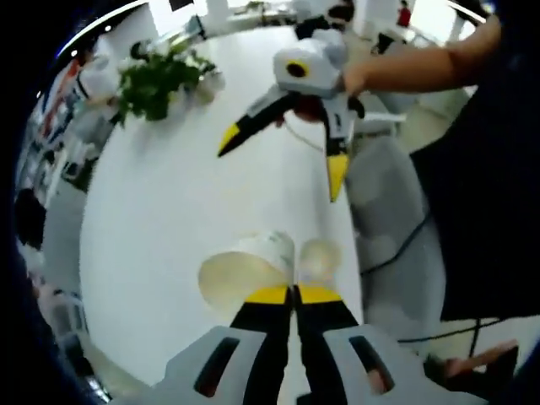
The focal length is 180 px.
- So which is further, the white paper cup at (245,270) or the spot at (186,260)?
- The spot at (186,260).
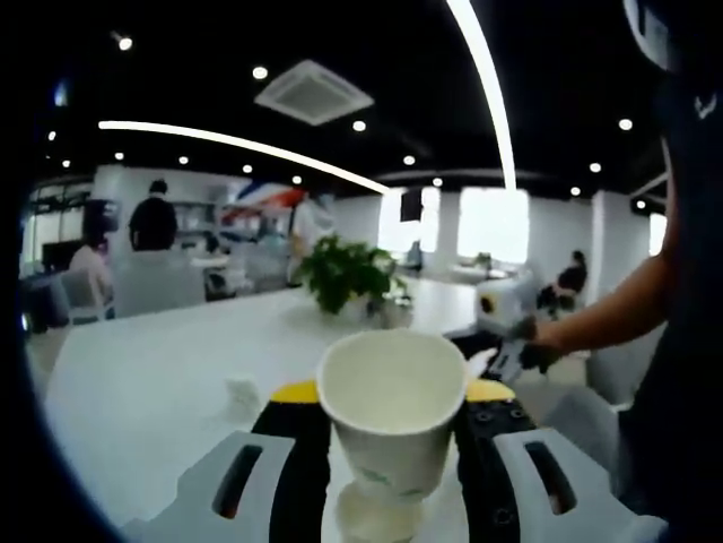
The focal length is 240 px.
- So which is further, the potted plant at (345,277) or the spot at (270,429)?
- The potted plant at (345,277).
